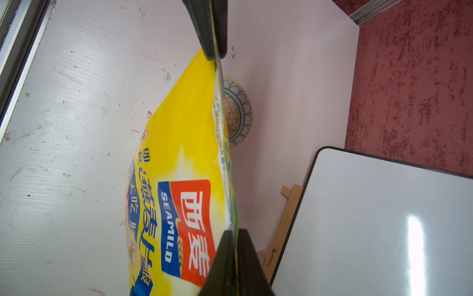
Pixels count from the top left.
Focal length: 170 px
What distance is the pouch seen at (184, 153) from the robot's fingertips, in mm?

~69mm.

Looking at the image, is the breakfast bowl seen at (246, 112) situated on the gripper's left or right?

Right.

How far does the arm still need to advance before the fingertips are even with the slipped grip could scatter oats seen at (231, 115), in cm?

~24.7cm.

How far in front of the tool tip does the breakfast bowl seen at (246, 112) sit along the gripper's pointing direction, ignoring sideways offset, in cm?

~25.0cm.

